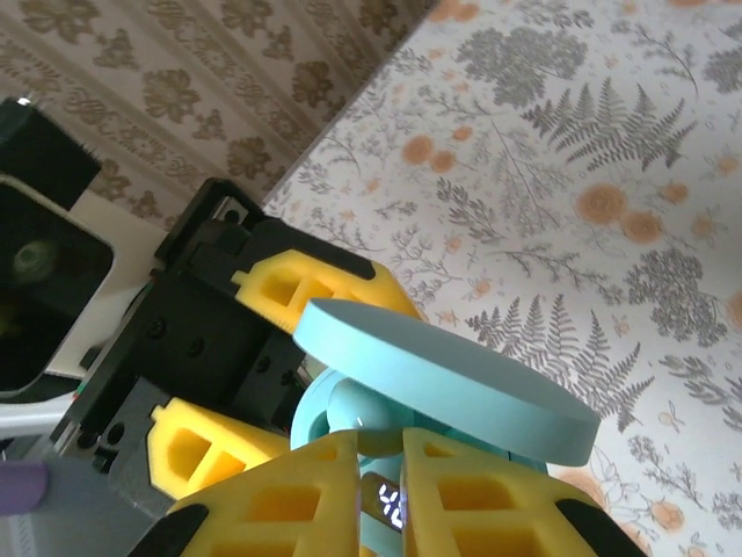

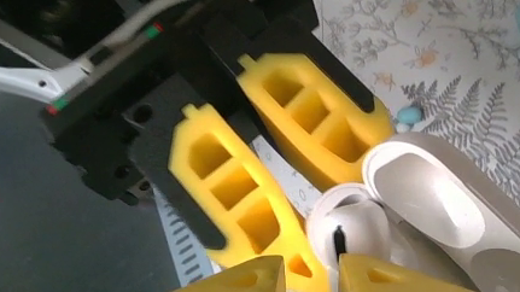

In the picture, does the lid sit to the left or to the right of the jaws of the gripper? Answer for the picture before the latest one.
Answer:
right
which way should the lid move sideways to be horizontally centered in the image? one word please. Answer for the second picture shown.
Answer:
left
